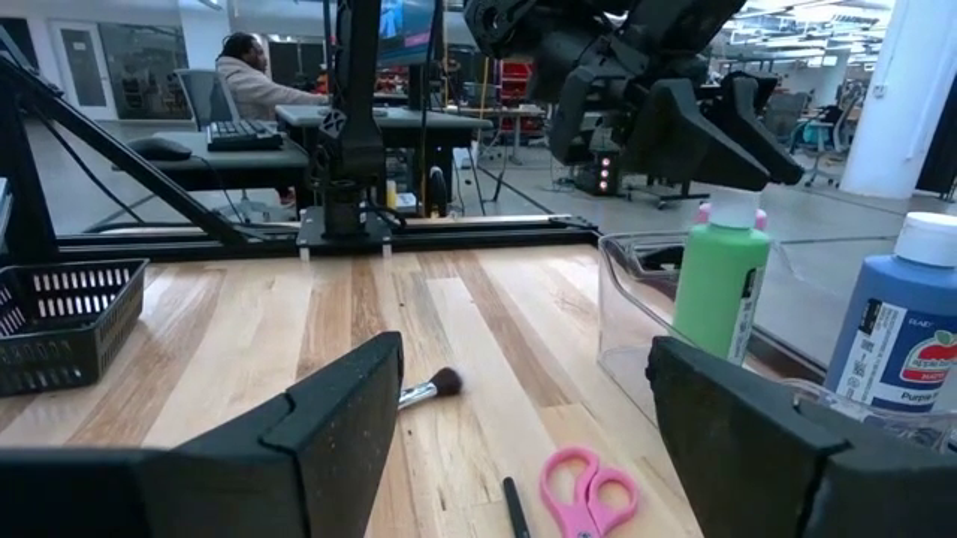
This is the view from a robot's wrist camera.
In the wrist camera view, aligning the jaws with the silver ferrule at <423, 390> takes a move of 0.052 m left and 0.155 m down.
With the gripper as reference, the white cap at <924, 245> sits to the right.
Counting only the direction the gripper points, the silver ferrule at <423, 390> is ahead of the jaw tips by 0.211 m.
For the fingertips to be even with the white cap at <924, 245>, the arm must advance 0.139 m.
